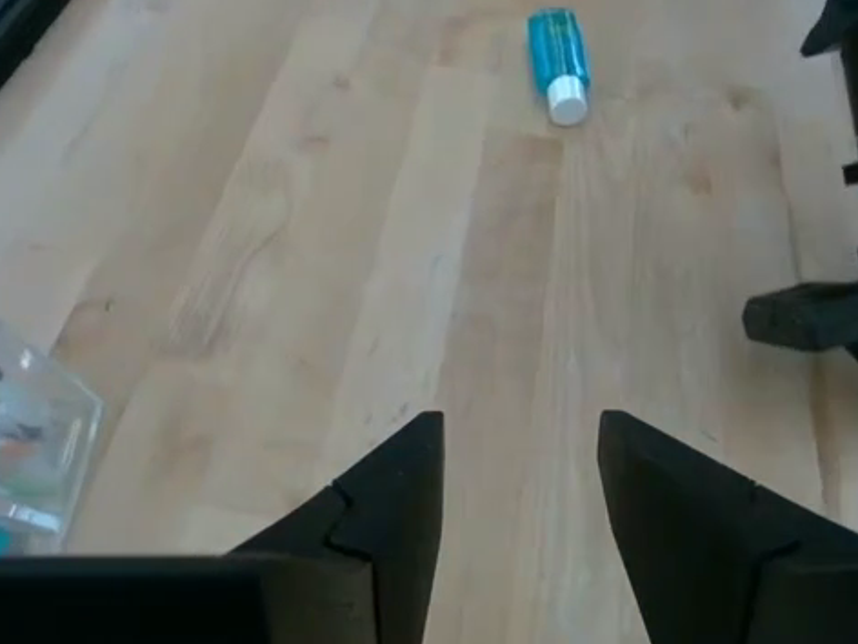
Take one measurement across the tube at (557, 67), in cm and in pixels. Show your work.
Physical size ~ 3.4 cm
Edge pixels: (533, 72), (587, 62)
Apparent size = sqrt((587 - 533)**2 + (72 - 62)**2) = 55 px
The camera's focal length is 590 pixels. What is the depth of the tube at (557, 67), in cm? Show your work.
Depth = focal length * physical size / apparent size = 590 * 3.4 / 55 = 36.5 cm
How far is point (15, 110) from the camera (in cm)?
34.7
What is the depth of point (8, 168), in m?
0.327
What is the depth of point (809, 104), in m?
0.392
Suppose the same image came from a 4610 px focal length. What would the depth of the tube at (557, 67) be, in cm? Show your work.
Depth = focal length * physical size / apparent size = 4610 * 3.4 / 55 = 285.0 cm
